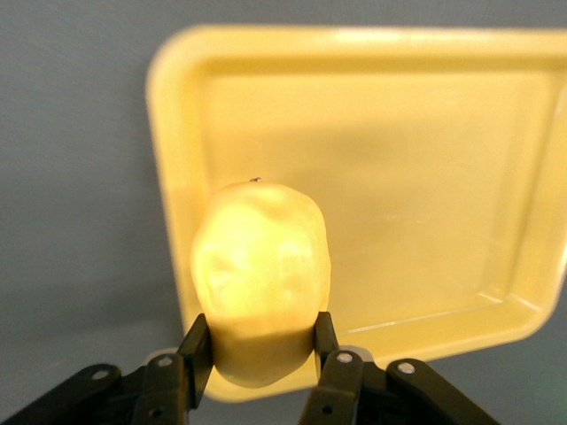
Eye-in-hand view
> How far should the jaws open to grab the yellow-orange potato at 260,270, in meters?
Approx. 0.055 m
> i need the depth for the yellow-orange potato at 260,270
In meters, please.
Approx. 0.125 m
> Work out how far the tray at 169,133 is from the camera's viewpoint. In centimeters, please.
Approx. 19.7 cm
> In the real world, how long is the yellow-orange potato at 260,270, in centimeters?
Approx. 8.3 cm
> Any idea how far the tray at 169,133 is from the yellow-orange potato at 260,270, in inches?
Approx. 4.5 in
